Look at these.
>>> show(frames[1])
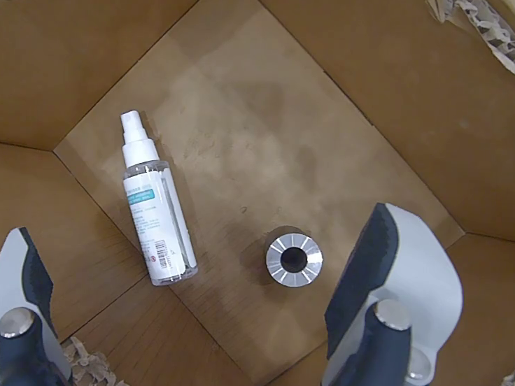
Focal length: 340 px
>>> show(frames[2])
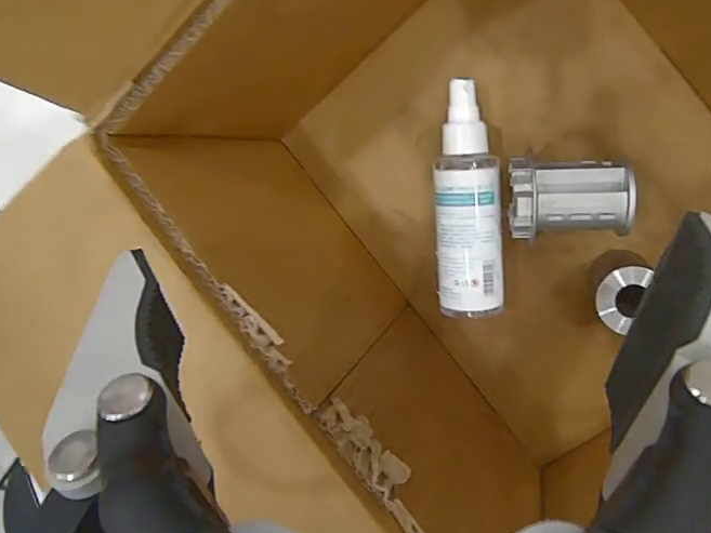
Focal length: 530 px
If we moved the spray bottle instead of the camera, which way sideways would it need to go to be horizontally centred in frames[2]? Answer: Left.
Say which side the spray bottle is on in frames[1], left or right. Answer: Left.
